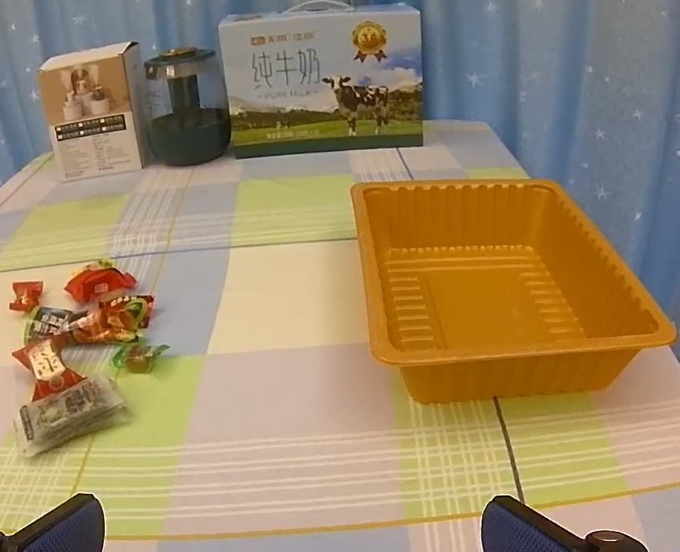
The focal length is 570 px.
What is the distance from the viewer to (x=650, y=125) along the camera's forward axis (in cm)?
89.3

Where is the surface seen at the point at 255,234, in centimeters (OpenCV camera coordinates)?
(-9.1, -4.6, 63.0)

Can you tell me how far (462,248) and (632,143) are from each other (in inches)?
22.21

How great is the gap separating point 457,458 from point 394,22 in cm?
60.7

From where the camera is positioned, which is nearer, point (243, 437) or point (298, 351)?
point (243, 437)

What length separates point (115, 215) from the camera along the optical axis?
69.4 centimetres

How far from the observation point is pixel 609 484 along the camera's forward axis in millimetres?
330

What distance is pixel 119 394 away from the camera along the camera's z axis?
0.421m

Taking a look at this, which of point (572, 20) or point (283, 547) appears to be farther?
point (572, 20)

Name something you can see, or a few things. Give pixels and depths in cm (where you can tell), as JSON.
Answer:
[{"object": "small green candy", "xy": [140, 358], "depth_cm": 43.7}, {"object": "clear grey packet", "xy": [72, 415]}, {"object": "empty orange tray", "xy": [629, 290], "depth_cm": 40.7}]

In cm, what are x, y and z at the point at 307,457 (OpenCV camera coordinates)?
(-2.0, 11.7, 36.4)

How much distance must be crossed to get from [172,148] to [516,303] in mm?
539

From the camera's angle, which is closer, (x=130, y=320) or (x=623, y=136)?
(x=130, y=320)

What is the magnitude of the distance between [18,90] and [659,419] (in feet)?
4.543

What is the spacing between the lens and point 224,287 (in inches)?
21.42

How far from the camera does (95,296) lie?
0.529 m

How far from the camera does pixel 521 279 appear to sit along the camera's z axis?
537 millimetres

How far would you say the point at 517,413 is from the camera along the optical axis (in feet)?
1.276
